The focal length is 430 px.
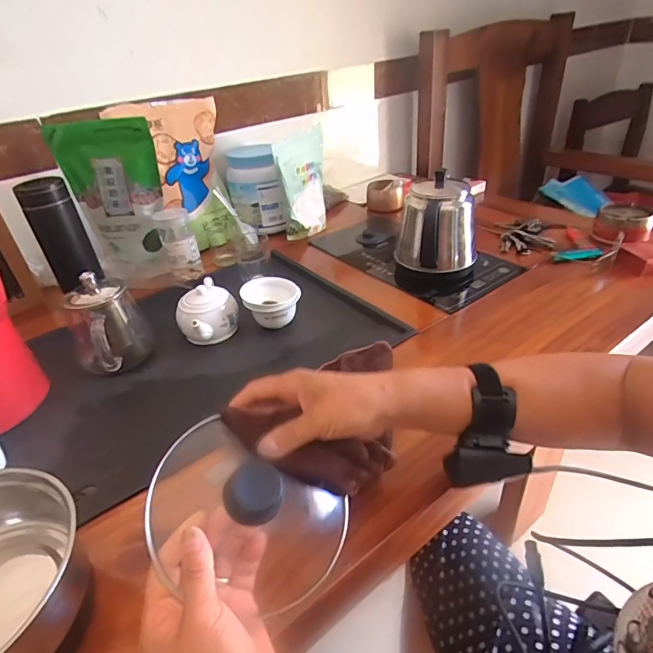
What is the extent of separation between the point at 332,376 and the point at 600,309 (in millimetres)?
432

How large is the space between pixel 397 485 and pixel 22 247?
0.649 metres

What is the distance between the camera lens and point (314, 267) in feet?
2.337

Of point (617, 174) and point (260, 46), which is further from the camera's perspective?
point (260, 46)

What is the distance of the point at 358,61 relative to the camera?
0.860 meters

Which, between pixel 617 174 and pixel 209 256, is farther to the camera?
pixel 617 174

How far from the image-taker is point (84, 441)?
48.0cm

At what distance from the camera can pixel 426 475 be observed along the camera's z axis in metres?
0.400

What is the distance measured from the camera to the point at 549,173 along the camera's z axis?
0.876 metres

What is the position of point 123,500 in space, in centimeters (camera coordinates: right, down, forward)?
(-19.2, 16.5, 41.2)

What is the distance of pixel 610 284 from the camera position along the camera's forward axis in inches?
23.32

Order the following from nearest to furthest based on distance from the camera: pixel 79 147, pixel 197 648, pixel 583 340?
pixel 197 648 < pixel 583 340 < pixel 79 147

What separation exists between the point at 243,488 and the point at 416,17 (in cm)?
69.3

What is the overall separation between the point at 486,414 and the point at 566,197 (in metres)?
0.751

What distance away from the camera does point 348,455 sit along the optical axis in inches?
14.21

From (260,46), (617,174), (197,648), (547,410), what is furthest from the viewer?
(260,46)

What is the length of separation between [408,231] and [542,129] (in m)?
0.339

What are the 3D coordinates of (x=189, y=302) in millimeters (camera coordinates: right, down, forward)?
(-184, -32, 583)

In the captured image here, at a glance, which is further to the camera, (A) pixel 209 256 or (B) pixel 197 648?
(A) pixel 209 256

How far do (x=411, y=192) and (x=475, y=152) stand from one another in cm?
38.0

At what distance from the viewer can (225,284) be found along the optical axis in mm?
723

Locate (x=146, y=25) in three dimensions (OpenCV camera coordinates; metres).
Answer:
(-0.435, -0.726, 1.048)

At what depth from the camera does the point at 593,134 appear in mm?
865
